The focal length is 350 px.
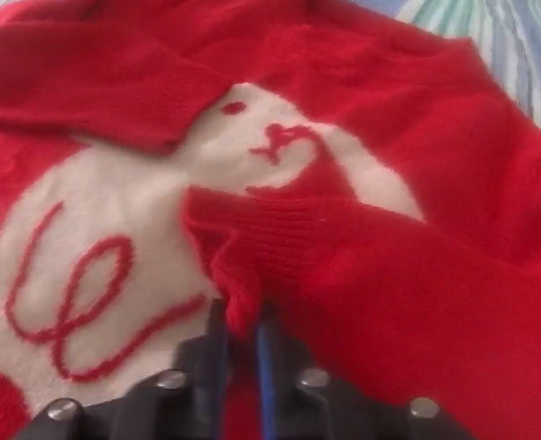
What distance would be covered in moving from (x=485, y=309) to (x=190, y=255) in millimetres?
111

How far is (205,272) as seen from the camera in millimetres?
114

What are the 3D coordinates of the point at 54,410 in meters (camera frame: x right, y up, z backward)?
(-0.047, -0.043, -0.059)

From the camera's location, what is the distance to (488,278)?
12.0 centimetres

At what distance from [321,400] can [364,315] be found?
0.05 meters

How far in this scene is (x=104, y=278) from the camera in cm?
10.6

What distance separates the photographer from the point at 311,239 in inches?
4.75

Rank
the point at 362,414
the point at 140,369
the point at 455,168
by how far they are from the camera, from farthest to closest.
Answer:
the point at 455,168, the point at 140,369, the point at 362,414

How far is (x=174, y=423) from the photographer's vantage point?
0.07m

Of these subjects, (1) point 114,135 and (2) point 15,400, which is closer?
(2) point 15,400

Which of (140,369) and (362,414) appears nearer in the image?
(362,414)

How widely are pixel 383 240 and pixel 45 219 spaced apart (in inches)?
4.86

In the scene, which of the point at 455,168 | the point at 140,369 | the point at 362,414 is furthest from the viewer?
the point at 455,168

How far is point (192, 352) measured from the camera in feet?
0.29

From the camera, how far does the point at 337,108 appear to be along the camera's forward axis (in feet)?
0.52

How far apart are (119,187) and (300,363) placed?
0.299 ft

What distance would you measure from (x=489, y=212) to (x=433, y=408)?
107 millimetres

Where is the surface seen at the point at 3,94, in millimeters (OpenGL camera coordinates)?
(-140, 68, -139)

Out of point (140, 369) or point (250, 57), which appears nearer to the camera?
point (140, 369)

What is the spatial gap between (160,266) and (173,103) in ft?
0.26

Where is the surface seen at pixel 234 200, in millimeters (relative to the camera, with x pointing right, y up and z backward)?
(-13, 7, -127)

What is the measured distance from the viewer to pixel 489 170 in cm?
15.1

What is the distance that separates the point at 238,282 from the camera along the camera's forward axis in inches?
4.28
